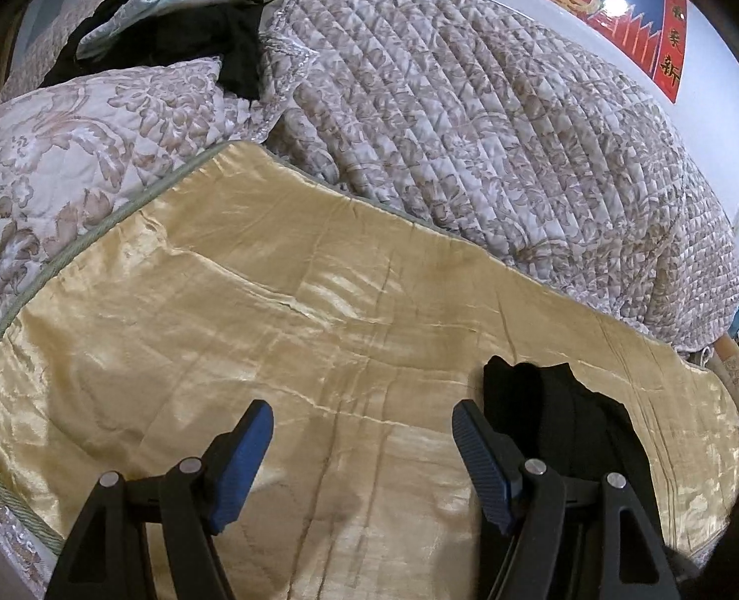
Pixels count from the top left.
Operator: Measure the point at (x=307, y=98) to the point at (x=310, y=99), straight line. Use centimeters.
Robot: The distance is about 0.6 centimeters.
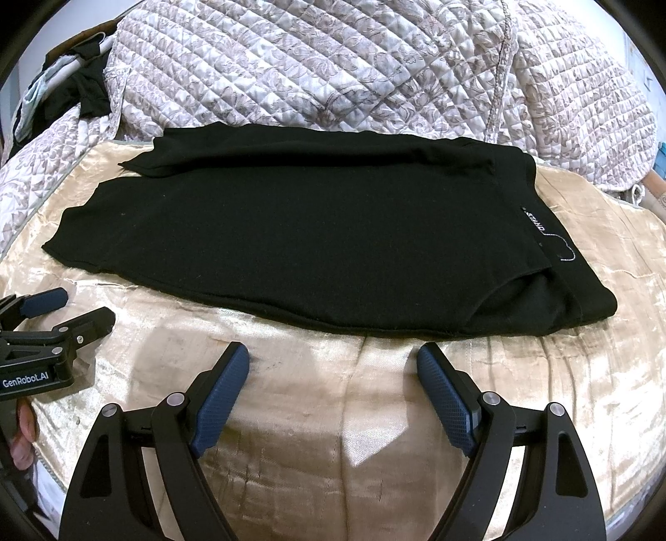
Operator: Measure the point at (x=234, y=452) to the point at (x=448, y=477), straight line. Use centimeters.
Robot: The distance is about 8.7 centimeters.
